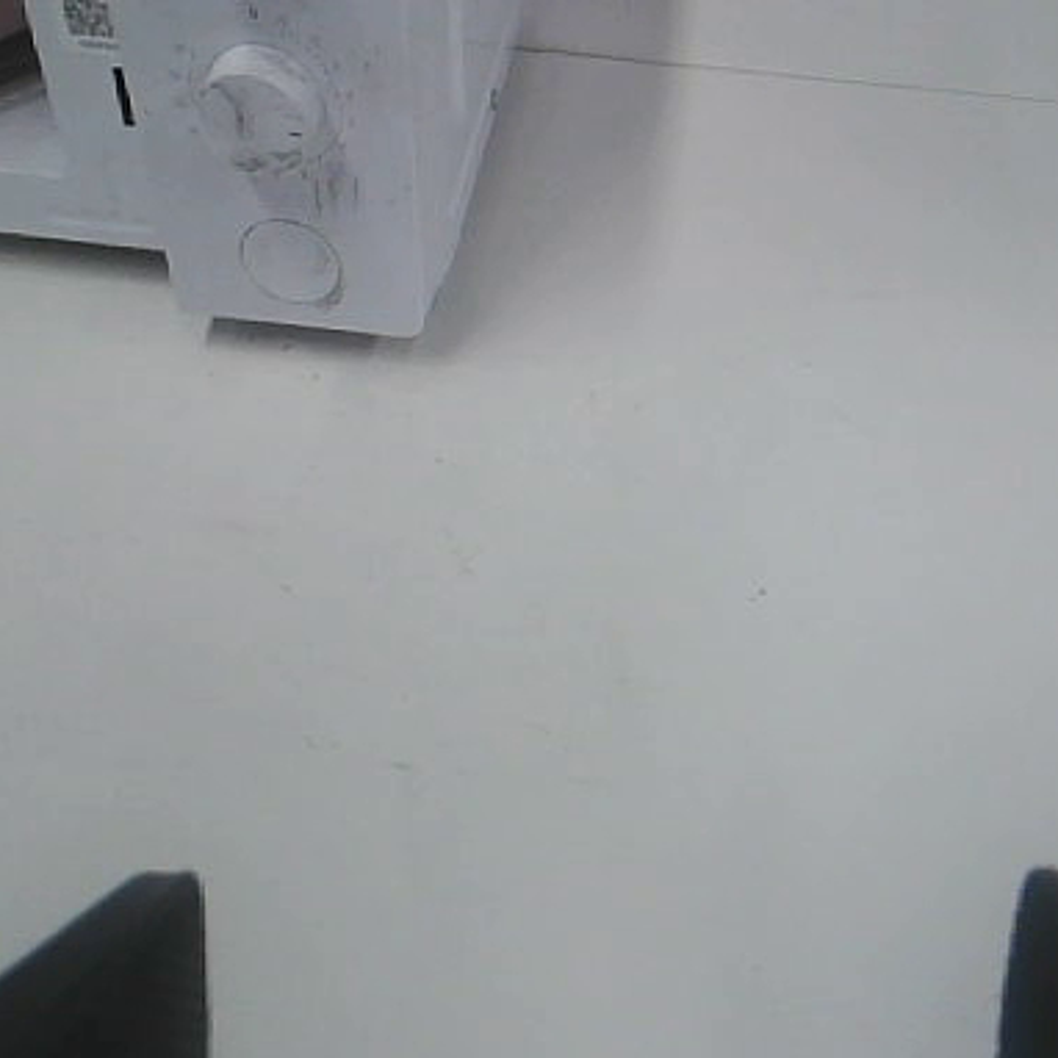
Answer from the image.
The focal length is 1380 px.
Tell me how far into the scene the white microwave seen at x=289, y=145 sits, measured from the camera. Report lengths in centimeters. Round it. 44cm
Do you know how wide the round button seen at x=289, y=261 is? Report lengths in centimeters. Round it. 4cm
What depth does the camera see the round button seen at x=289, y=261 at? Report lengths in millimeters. 496mm
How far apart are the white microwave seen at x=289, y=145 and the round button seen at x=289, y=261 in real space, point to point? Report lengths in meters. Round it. 0.06m
